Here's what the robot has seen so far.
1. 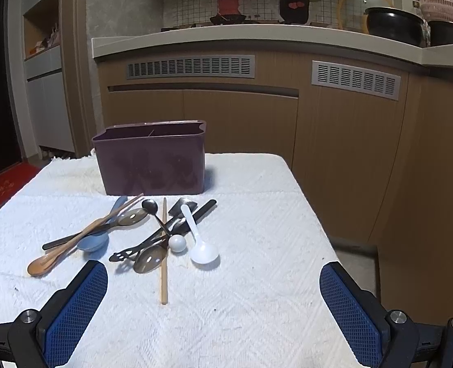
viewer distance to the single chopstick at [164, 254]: 290 mm
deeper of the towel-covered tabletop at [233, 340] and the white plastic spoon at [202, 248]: the white plastic spoon
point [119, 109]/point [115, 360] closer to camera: point [115, 360]
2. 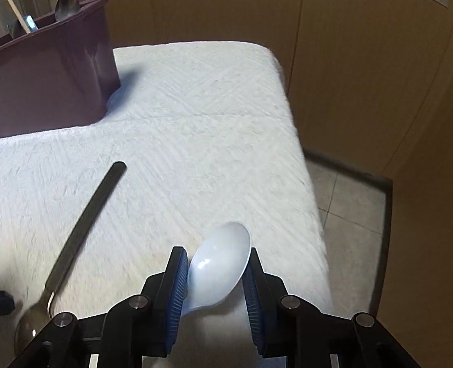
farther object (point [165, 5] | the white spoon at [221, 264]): point [165, 5]
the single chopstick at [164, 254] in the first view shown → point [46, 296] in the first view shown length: 156 mm
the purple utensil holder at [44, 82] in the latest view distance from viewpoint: 163 mm
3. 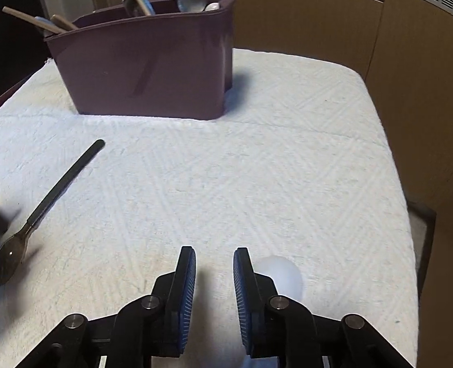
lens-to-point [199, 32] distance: 163 mm
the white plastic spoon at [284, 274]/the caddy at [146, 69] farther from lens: the caddy
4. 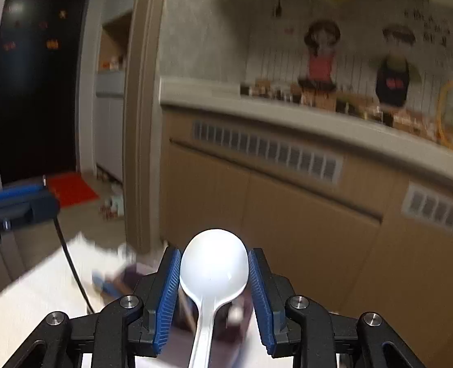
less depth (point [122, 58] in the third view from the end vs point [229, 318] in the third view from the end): point [229, 318] in the third view from the end
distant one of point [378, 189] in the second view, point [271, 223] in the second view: point [378, 189] in the second view
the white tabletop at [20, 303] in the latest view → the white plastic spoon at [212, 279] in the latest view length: 444 mm
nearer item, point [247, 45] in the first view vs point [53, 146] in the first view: point [247, 45] in the first view
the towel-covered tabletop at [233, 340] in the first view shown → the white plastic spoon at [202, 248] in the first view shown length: 124 mm
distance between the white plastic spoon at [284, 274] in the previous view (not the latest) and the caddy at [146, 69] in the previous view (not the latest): 193 mm
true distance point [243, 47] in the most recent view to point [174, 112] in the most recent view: 666 mm
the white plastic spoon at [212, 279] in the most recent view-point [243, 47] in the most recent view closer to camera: the white plastic spoon at [212, 279] in the most recent view
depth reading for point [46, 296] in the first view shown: 211 mm
